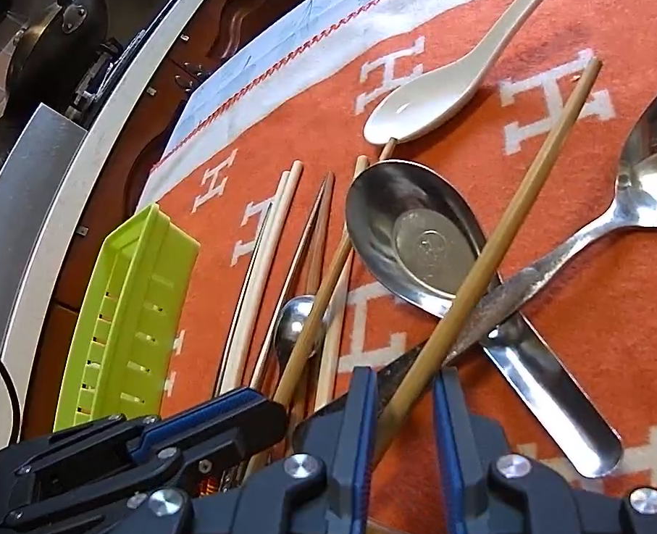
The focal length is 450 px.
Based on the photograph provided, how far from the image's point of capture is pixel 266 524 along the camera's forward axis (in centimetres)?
6.5

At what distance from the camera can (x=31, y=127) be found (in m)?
0.485

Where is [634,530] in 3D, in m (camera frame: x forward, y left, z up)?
(0.051, -0.049, -0.045)

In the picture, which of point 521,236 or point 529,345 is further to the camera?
point 521,236

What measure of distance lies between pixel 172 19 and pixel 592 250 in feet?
2.375

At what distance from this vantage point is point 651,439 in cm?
8.4

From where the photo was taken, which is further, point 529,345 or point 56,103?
point 56,103

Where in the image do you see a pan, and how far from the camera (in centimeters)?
(53,40), 59.5 centimeters

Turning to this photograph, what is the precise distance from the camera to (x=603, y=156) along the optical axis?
4.94 inches

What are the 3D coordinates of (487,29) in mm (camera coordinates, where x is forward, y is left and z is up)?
(195, -78, 124)

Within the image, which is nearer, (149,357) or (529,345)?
(529,345)

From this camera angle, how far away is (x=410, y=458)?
0.439 feet

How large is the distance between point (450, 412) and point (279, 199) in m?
0.179

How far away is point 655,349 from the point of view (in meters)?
0.093

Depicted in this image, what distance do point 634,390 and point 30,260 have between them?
0.596 meters

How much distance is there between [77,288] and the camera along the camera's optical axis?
0.479 metres

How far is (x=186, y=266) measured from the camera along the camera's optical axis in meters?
0.303

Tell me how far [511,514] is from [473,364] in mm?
70
